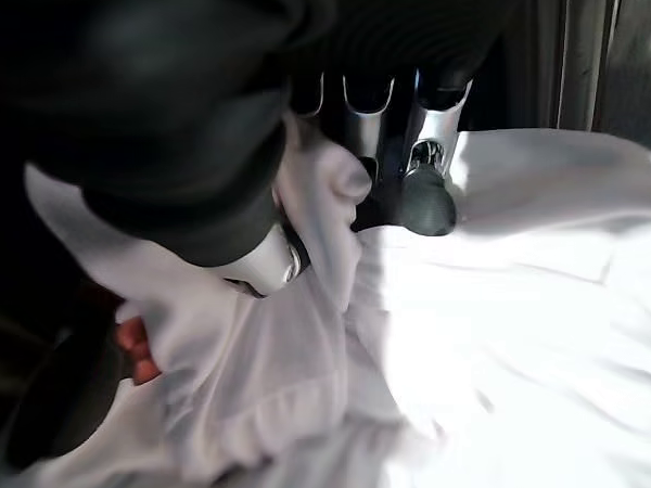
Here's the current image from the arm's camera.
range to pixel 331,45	6.5 cm
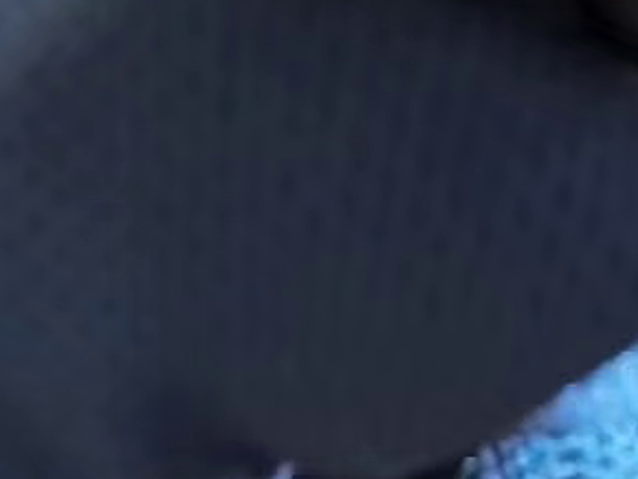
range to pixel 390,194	5.7 cm
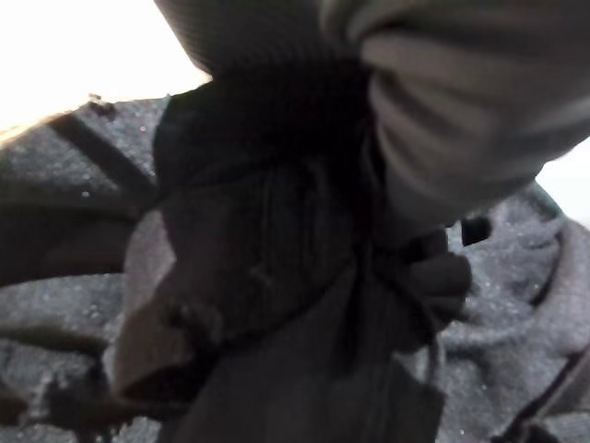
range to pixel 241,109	9.6 cm
